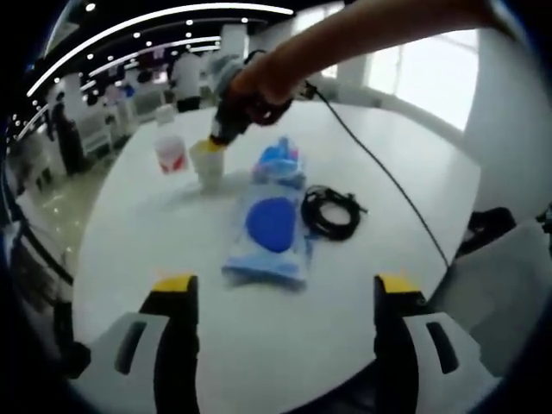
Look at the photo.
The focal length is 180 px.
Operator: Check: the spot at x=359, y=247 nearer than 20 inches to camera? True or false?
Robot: True
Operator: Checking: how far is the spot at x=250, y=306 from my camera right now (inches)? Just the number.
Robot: 7.5
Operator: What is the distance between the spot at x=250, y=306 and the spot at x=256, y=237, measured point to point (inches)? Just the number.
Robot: 3.9
